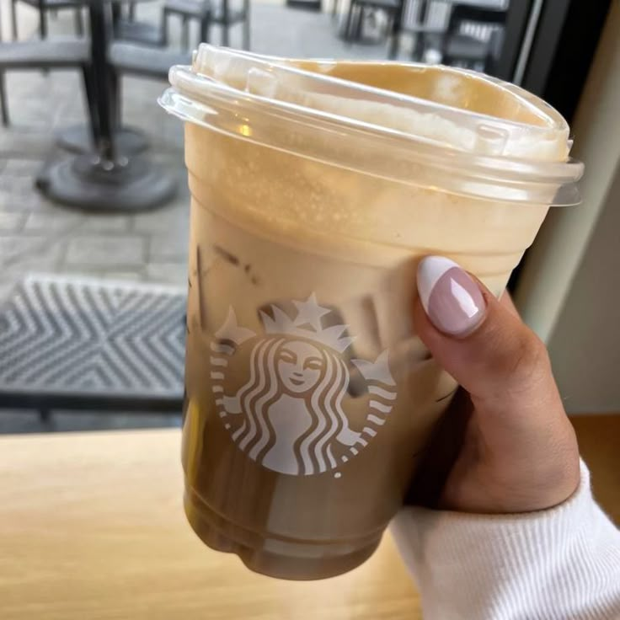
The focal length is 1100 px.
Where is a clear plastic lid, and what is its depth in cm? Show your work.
Pixel: (386, 121)
Endpoints: (170, 77), (581, 165)
Span in the image = sqrt((581 - 170)^2 + (165 - 77)^2) = 420 px
Physical span ≈ 9.6 cm
Depth = focal length * physical span / span in the image = 1100 * 9.6 / 420 = 25.1 cm
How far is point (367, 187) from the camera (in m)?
0.25
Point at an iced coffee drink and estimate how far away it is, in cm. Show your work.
Pixel: (334, 281)
Endpoints: (250, 568), (398, 66)
Span in the image = sqrt((398 - 250)^2 + (568 - 66)^2) = 523 px
Physical span ≈ 12.7 cm
Depth = focal length * physical span / span in the image = 1100 * 12.7 / 523 = 26.7 cm
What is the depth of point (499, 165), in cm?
25.2
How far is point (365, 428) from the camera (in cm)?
28.4
